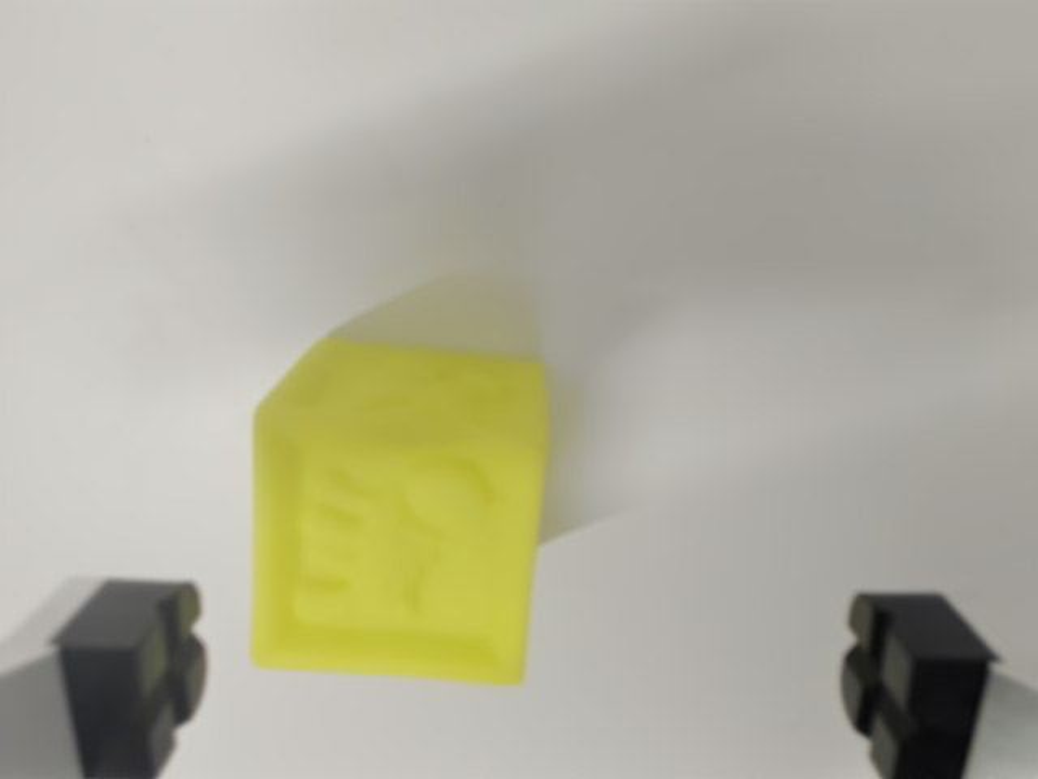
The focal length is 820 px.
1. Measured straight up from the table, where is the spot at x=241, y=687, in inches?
0.0 inches
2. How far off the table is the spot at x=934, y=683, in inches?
4.5 inches
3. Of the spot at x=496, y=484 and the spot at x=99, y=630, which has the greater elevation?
the spot at x=99, y=630
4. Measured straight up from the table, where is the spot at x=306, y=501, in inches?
1.8 inches
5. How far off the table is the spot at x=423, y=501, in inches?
1.9 inches
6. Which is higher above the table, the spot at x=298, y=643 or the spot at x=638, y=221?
the spot at x=298, y=643
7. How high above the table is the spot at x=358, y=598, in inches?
1.9 inches
